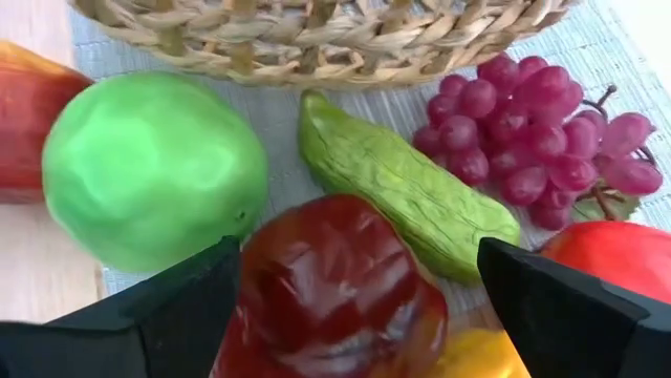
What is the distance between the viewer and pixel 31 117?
0.427ft

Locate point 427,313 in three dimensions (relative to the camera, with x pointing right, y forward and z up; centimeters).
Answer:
(3.1, 11.2, -4.1)

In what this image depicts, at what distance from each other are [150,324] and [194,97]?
0.08m

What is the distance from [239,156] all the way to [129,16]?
53 mm

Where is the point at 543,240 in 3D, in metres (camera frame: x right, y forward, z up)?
(0.118, 0.190, -0.028)

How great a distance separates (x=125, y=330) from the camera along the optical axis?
55mm

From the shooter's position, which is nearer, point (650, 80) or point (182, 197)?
point (182, 197)

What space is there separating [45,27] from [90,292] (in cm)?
16.2

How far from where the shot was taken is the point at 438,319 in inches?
4.48

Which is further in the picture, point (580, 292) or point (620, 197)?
point (620, 197)

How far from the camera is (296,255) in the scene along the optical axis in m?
0.11

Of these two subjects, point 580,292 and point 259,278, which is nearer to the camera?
point 580,292

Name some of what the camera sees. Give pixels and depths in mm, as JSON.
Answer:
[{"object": "green apple", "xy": [152, 167], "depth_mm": 108}, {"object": "dark red fruit", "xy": [330, 274], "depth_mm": 109}, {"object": "green pod", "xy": [404, 184], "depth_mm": 153}]

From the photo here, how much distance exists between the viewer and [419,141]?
0.18 meters

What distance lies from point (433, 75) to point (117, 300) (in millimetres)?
127

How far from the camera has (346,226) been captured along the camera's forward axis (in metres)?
0.12

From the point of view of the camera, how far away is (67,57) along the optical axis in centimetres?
19.8

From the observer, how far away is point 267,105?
0.659ft
